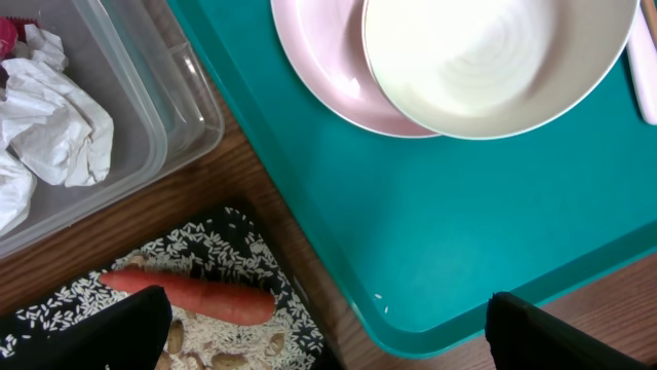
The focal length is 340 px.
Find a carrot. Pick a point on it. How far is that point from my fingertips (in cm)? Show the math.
Where the fingertips would meet: at (326, 303), depth ≈ 9.5 cm
Carrot: at (240, 304), depth ≈ 24.6 cm
Ahead = object depth − fingertip depth = 24.6 − 9.5 = 15.1 cm
Right of the fingertips ≈ -6.5 cm
Down from the fingertips ≈ 5.4 cm
Distance = √(ahead² + right² + down²) = √(15.1² + (-6.5)² + 5.4²) = 17.3 cm
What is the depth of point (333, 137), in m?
0.245
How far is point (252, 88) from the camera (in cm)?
23.4
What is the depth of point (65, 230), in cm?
25.8
